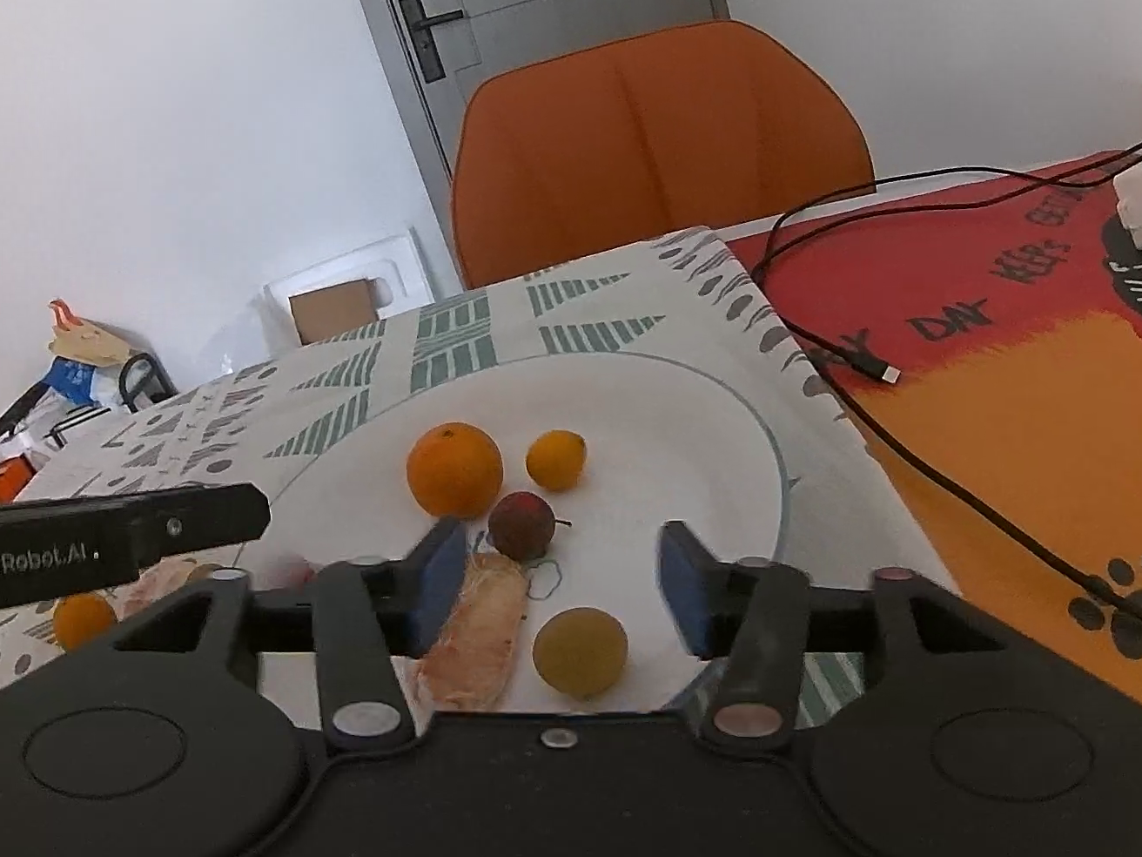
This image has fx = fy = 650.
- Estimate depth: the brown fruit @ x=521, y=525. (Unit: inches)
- 9.1in
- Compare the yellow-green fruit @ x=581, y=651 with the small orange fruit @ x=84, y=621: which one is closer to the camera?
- The yellow-green fruit
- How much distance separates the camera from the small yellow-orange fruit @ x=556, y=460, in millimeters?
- 259mm
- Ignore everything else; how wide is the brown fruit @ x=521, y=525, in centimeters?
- 2.5cm
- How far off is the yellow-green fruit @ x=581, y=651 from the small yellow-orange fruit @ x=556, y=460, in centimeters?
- 9.6cm
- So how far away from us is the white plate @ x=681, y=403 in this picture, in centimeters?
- 25.2cm
